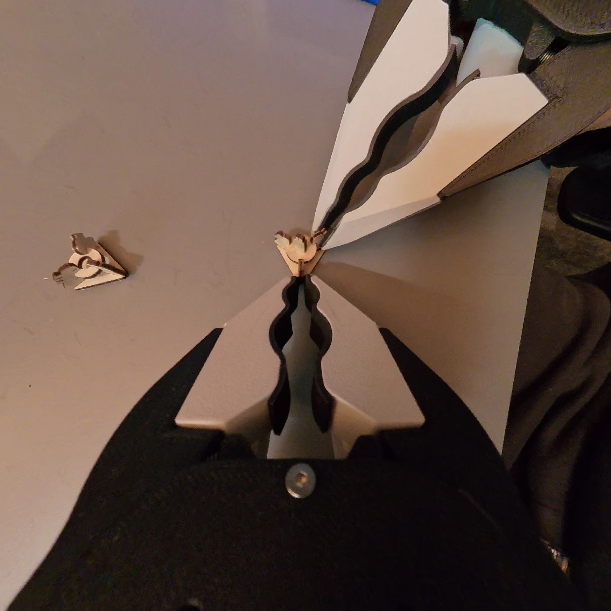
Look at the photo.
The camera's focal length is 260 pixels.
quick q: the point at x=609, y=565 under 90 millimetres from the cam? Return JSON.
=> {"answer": false}
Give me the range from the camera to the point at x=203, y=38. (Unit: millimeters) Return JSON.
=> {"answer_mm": 193}
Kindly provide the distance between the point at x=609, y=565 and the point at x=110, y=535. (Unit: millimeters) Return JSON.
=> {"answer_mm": 273}
